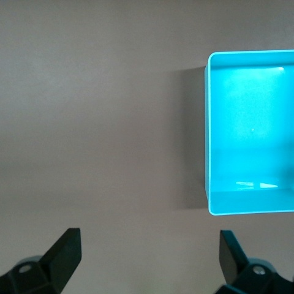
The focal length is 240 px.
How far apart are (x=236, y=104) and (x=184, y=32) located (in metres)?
0.197

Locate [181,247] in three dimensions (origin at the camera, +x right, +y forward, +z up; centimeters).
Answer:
(9.0, 60.6, -26.1)

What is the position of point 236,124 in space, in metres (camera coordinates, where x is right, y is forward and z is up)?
(0.207, 0.533, 0.053)

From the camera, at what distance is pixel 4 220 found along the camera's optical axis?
0.625 m

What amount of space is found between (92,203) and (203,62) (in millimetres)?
424

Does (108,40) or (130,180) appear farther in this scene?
(130,180)

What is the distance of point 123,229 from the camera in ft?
1.991

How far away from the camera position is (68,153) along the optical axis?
57.9 centimetres

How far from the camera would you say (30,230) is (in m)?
0.626

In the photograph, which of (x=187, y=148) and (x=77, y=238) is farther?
(x=187, y=148)

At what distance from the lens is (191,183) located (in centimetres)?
57.0

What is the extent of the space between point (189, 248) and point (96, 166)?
0.317 meters

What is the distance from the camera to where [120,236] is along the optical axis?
0.612 metres

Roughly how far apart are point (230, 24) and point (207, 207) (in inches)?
16.75

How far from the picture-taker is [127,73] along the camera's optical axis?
532mm

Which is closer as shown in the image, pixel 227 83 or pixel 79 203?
pixel 227 83

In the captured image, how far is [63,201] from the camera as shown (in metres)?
0.604
